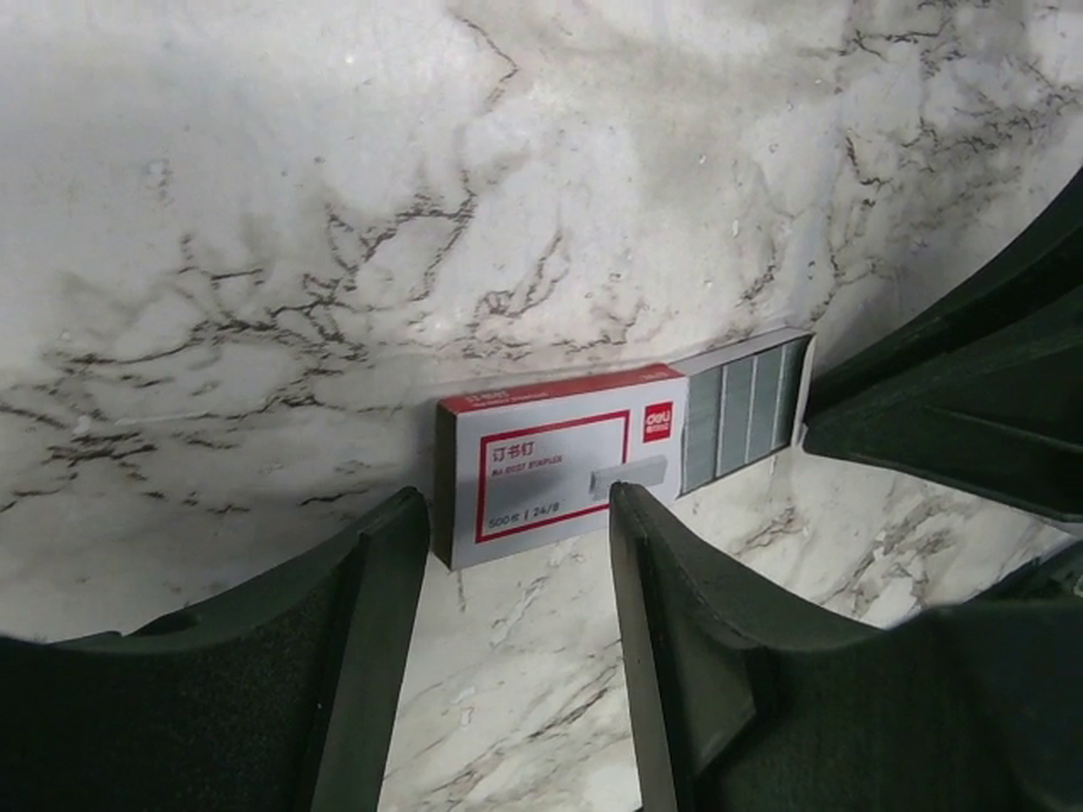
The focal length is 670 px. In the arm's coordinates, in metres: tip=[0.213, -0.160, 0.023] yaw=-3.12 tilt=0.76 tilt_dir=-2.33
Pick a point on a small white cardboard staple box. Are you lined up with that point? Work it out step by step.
Small white cardboard staple box: at (532, 455)
Spot straight below the gripper: (507, 491)
Gap right in the picture ≈ 0.006 m
Gap up in the picture ≈ 0.007 m
Picture right, in the arm's axes = (cos(yaw), sin(yaw)) = (cos(-3.12), sin(-3.12)) = (-1.000, -0.022)
Picture up, in the arm's axes = (-sin(yaw), cos(yaw)) = (0.022, -1.000)
Move = gap right · picture right + gap up · picture up = 0.006 · (-1.000, -0.022) + 0.007 · (0.022, -1.000) = (-0.006, -0.007) m
Goal = tip + move = (0.213, -0.160) + (-0.006, -0.007) = (0.207, -0.167) m
Distance to move = √((-0.006)² + (-0.007)²) = 0.009 m
Lined up (within 0.02 m)? 0.009 < 0.02, so yes
